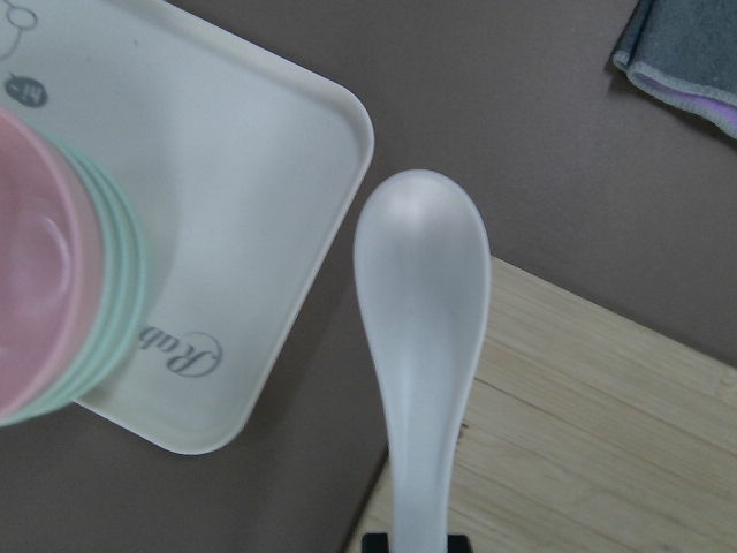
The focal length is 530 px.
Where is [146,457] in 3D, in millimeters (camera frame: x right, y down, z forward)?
(-124, 102, 297)

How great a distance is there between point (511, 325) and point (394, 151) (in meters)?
0.117

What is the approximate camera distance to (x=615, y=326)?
281 millimetres

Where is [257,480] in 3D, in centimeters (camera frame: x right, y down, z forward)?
(-6.2, 11.4, 29.4)

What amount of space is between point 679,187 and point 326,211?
20.0cm

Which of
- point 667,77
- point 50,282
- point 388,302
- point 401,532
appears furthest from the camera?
point 667,77

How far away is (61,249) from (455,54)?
238 millimetres

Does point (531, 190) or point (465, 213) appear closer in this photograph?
point (465, 213)

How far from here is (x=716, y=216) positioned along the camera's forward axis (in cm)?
29.7

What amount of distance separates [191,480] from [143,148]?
0.191 m

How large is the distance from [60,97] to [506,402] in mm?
306

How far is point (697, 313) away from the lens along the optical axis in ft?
0.963

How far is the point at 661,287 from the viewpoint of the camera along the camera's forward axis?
0.969 feet

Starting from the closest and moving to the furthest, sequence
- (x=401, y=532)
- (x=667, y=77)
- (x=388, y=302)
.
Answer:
(x=401, y=532) < (x=388, y=302) < (x=667, y=77)

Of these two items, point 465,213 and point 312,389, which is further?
point 312,389

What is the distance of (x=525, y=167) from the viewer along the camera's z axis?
0.303m

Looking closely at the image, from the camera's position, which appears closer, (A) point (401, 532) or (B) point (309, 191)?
(A) point (401, 532)

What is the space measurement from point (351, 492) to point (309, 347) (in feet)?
0.271

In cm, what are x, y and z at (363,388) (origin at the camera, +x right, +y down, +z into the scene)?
(-0.4, 6.3, 29.6)

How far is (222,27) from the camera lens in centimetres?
31.1

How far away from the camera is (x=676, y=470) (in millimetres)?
274

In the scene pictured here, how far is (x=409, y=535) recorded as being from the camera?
147 millimetres

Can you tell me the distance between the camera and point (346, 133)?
0.998 feet
